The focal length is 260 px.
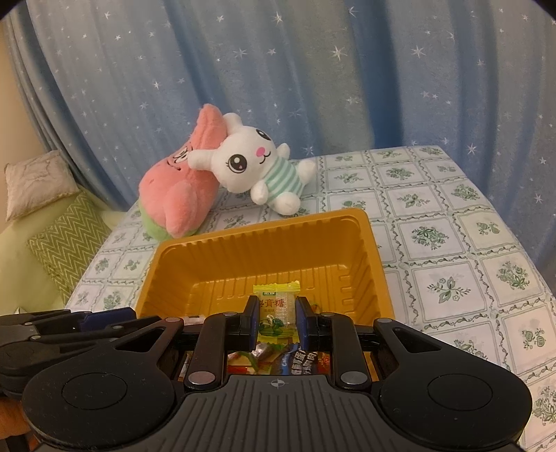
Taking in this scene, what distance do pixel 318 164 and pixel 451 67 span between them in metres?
0.385

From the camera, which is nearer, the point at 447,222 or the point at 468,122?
the point at 447,222

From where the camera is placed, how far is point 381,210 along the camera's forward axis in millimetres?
378

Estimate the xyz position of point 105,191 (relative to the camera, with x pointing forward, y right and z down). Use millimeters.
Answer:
(1128, -899, -257)

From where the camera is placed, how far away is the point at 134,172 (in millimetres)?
1000

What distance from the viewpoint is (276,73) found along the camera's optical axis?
0.542 m

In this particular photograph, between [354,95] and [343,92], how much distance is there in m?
0.024

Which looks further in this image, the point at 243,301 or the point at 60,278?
the point at 60,278

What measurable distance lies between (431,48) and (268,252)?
535 mm

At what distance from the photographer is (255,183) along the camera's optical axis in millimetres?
393

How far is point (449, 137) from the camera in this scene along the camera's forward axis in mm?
487

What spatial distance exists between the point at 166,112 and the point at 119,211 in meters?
0.636

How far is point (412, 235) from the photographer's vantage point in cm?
32.4

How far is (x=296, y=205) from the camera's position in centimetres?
38.8

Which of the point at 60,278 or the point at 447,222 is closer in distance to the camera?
the point at 447,222

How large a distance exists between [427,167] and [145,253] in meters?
0.569

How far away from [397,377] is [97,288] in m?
0.530

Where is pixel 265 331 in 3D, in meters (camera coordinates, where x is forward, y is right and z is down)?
(0.129, -0.006, 0.047)

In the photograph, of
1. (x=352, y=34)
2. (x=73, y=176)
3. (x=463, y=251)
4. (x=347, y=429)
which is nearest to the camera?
(x=347, y=429)

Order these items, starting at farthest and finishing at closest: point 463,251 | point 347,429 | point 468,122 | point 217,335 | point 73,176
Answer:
1. point 73,176
2. point 468,122
3. point 463,251
4. point 217,335
5. point 347,429

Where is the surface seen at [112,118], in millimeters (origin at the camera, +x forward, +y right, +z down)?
(793, -652, -483)

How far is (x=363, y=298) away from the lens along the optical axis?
247 millimetres

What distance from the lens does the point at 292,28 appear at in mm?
435
